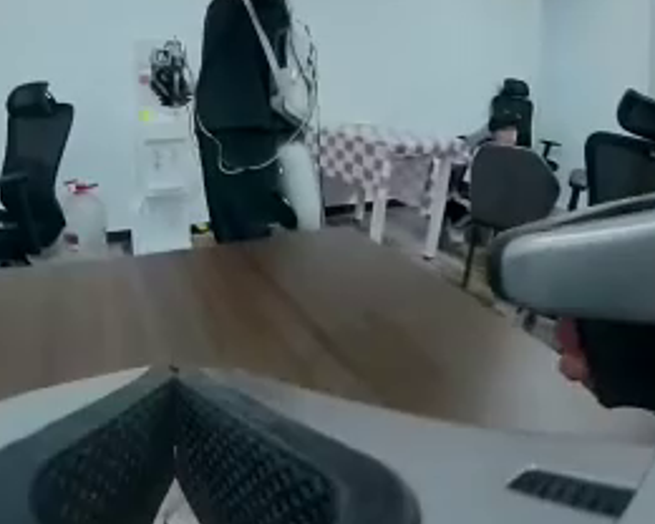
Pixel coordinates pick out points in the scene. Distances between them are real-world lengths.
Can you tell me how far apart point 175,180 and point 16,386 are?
192.8cm

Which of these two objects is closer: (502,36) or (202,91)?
(202,91)

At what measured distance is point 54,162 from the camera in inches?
51.96

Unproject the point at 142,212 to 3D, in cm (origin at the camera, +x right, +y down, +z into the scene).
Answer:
(-100.3, -25.2, 193.0)

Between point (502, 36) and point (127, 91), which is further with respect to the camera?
point (502, 36)

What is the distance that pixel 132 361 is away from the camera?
1.319 feet

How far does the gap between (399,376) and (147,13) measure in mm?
2299

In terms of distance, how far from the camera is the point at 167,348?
435mm

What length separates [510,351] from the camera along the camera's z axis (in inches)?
21.04

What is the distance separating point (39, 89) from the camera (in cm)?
122.6

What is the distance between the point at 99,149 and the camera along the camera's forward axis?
1902 millimetres

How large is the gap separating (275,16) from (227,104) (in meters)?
0.34

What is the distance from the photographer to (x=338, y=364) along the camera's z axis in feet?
1.55

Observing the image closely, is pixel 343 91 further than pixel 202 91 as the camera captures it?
Yes

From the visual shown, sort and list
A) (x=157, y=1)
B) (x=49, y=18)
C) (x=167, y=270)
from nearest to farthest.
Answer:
(x=167, y=270)
(x=49, y=18)
(x=157, y=1)

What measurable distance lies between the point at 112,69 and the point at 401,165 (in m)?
1.82

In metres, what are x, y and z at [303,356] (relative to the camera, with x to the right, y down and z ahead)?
(-0.025, 0.113, 0.474)

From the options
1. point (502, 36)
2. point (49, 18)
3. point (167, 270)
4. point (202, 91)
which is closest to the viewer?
point (167, 270)

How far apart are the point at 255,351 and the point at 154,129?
1854 millimetres

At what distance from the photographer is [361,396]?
432mm

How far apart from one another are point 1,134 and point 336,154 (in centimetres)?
205.4

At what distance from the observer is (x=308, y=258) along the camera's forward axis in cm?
70.5

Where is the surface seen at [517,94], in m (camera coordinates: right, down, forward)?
(1.933, -1.491, 3.618)
